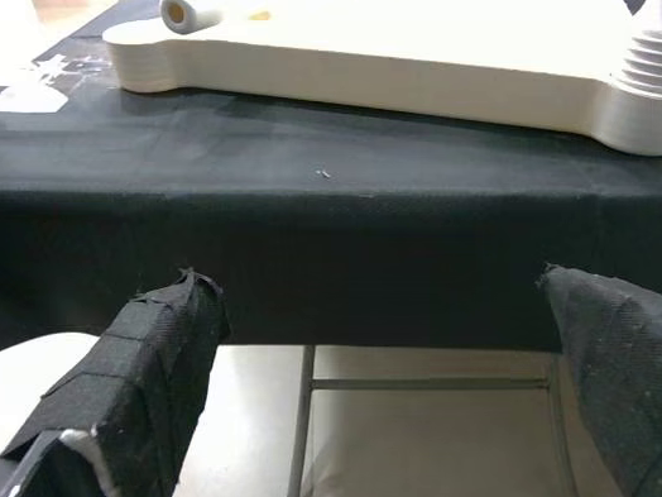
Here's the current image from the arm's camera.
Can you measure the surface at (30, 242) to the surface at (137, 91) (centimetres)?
13.5

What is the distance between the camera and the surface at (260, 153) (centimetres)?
28.2

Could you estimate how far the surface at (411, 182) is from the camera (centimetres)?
25.4

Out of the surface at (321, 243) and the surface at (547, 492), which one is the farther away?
surface at (547, 492)

